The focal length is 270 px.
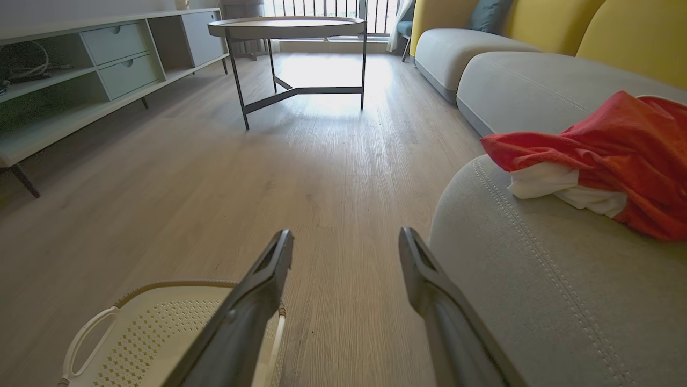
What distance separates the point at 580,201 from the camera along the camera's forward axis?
0.29 meters

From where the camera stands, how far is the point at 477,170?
434mm

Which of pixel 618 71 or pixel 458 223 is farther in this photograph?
pixel 618 71

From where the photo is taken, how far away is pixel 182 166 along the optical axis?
111.7 centimetres

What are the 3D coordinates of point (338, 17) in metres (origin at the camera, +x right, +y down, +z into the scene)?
(-0.026, -1.022, 1.541)

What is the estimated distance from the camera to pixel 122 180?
3.411ft

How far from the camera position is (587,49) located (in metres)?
1.30

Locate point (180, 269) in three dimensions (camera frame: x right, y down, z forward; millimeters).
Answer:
(-424, 198, 694)

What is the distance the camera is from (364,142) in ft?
4.21

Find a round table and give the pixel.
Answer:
(286, 23)

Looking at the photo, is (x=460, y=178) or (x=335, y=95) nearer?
(x=460, y=178)

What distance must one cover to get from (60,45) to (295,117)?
3.470 feet

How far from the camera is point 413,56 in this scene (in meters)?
2.63

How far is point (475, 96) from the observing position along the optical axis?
4.218ft

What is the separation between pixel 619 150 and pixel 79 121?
1.63m

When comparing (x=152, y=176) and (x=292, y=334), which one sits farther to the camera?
(x=152, y=176)

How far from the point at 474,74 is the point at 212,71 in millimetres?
2287

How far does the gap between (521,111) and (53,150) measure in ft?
6.85
